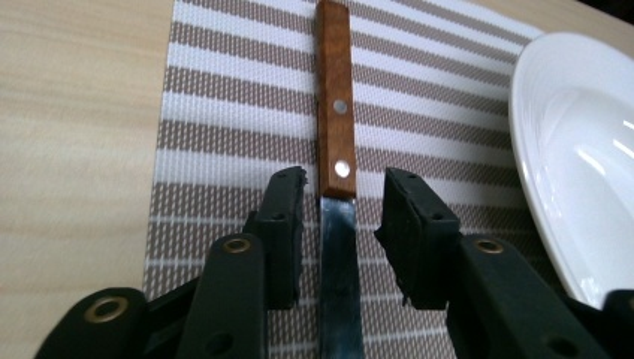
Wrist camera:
closer to camera: the striped placemat at (223, 112) or the spot at (174, 265)? -> spot at (174, 265)
I'd like the distance from the camera to the spot at (266, 100). Answer in millimetres. Number only. -> 128
Which one's nearer, the spot at (63, 277) or the spot at (618, 174)? -> spot at (63, 277)
The striped placemat at (223, 112) from the spot at (612, 106), distance (millimetres)? Number only. -> 220
Is distance camera to the spot at (396, 148) smaller than 200 millimeters? True or false? -> True.
